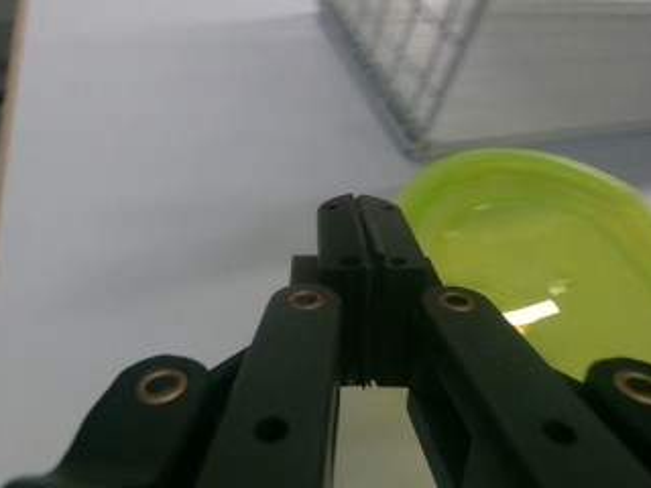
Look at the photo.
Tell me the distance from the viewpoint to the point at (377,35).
277 millimetres
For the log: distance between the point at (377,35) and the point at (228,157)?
138 millimetres
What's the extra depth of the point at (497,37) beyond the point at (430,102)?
63 millimetres
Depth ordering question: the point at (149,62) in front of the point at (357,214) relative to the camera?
no
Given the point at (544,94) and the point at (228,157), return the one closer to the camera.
the point at (228,157)
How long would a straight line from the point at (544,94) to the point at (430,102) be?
84 millimetres
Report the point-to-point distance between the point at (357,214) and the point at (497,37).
264 millimetres
